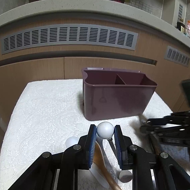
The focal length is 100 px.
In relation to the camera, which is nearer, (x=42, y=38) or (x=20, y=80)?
(x=42, y=38)

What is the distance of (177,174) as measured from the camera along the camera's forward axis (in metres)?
0.04

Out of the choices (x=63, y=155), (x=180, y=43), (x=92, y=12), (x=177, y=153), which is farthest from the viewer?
(x=180, y=43)

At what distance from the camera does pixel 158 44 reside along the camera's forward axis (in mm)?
382

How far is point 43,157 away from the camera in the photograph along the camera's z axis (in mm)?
62

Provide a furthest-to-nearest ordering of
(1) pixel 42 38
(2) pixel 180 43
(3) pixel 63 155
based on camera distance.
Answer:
(2) pixel 180 43, (1) pixel 42 38, (3) pixel 63 155

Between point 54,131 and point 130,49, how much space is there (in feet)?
1.34

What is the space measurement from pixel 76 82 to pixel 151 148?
343 mm

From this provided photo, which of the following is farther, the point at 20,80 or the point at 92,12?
the point at 20,80

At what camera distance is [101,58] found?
1.320 ft

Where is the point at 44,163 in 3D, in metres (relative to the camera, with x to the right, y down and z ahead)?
(-0.038, 0.049, 0.056)

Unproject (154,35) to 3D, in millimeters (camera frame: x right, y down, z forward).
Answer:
(261, -279, 355)

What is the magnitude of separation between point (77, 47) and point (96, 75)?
175 millimetres

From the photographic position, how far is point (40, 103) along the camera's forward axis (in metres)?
0.29

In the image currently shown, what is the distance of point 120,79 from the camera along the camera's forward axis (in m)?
0.26

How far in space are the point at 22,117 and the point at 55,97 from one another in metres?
0.13

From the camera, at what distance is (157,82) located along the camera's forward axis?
0.52 metres

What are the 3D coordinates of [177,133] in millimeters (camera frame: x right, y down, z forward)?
(134, 62, 120)

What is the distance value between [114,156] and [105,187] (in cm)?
7.1

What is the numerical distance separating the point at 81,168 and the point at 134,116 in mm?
250

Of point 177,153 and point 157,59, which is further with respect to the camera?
point 157,59

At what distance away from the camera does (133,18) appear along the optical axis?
29.3cm

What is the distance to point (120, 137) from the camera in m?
0.09
